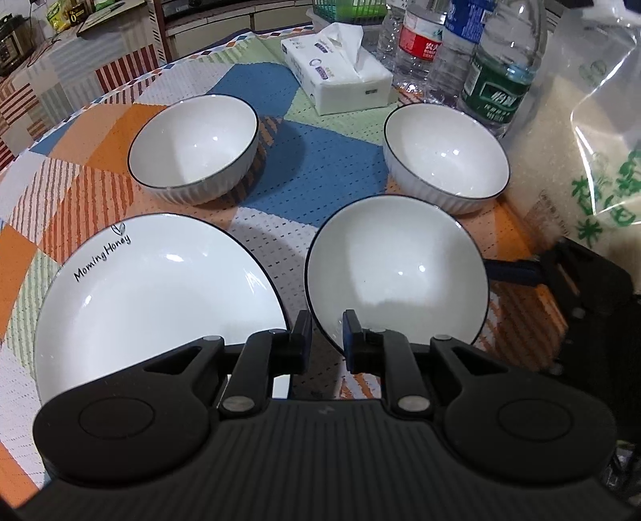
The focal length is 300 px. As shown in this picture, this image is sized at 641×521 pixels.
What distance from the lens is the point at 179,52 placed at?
0.87 meters

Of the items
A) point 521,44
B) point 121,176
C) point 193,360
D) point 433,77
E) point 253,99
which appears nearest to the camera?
point 193,360

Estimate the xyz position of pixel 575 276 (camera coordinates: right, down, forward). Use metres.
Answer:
(0.174, 0.018, 0.152)

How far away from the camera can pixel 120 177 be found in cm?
27.0

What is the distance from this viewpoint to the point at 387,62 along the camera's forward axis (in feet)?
1.18

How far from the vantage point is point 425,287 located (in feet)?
0.68

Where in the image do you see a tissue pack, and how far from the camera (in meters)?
(341, 76), 0.283 meters

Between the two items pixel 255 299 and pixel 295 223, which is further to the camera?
pixel 295 223

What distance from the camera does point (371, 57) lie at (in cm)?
29.7

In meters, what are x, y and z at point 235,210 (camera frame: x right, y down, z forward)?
(-0.079, -0.035, 0.257)

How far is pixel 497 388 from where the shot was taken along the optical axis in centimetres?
6.1

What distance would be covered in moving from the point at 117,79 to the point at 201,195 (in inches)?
42.41

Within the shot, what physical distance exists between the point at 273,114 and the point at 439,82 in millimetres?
200

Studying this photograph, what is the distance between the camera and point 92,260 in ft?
0.60

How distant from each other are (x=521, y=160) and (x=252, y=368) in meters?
0.28

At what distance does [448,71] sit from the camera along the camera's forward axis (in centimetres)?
27.3

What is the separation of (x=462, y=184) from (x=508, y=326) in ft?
0.47

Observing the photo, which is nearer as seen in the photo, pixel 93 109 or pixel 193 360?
pixel 193 360
